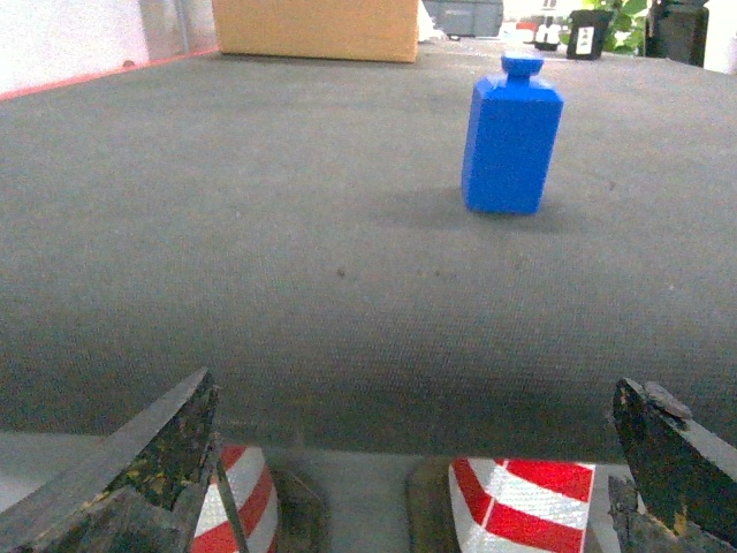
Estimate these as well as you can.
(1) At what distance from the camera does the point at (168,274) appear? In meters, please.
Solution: 0.227 meters
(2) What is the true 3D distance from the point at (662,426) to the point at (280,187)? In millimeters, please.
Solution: 287 millimeters
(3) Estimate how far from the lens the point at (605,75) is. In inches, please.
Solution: 40.6 inches
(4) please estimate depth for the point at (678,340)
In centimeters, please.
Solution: 19.9 centimeters
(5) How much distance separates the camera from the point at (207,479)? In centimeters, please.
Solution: 9.1 centimeters
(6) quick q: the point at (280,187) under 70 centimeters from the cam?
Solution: yes
